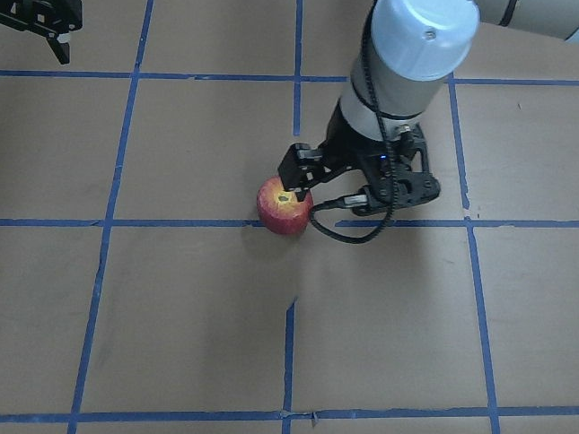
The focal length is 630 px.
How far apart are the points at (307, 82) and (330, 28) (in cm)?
11.2
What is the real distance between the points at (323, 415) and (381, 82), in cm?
44.4
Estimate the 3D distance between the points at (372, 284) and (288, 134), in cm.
25.0
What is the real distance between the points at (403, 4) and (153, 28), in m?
0.65
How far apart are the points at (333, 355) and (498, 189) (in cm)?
32.8
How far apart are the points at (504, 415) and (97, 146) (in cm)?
64.9
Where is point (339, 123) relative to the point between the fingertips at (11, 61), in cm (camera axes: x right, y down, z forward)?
28.7, 5.4, 3.5
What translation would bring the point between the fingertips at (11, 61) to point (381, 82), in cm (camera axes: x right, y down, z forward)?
32.2, 2.1, -4.3
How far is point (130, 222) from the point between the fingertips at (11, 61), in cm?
34.5
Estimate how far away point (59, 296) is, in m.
0.80
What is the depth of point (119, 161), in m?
0.89
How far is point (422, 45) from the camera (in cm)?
45.8
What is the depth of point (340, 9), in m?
1.04
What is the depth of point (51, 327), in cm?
77.0
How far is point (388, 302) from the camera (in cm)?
80.5
